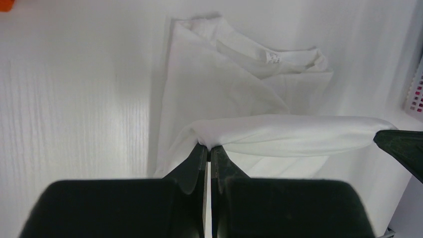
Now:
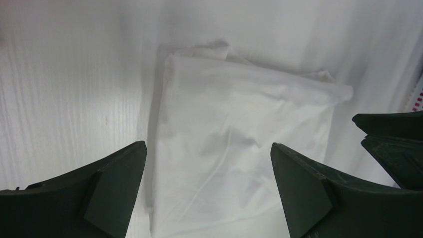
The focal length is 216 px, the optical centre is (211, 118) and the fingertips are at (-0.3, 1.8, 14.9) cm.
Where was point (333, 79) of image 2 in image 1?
[324, 57]
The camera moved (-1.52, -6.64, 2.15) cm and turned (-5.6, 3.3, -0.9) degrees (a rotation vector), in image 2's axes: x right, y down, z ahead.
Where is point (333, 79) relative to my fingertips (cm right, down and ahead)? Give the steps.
Match in image 1: (324, 57)
Lens distortion: small
Without the rotation = (324, 57) rotated by (5.6, -3.3, 0.9) degrees = (313, 37)
Disparity in y = 37 − 79 = -42 px
Pixels from centre = 37 − 118 = -81 px
Depth = (focal length × move down − pixels from centre × move ahead) ÷ disparity = (216 × (-6.64) − (-81) × 2.15) ÷ (-42) = (-1434.24 − (-174.15)) ÷ (-42) = -1260.09 ÷ (-42) = 30.0 cm
Right of the camera = (x − centre x) × depth ÷ focal length = (333 − 211) × 30.0 ÷ 216 = 16.9 cm
Down from the camera = (y − centre y) × depth ÷ focal length = (79 − 118) × 30.0 ÷ 216 = -5.4 cm
From the fingertips = (right, down, depth) − fingertips = (16.9, -5.4, 30.0) − (-0.3, 1.8, 14.9) = (17.2, -7.2, 15.1) cm
Between the fingers? no
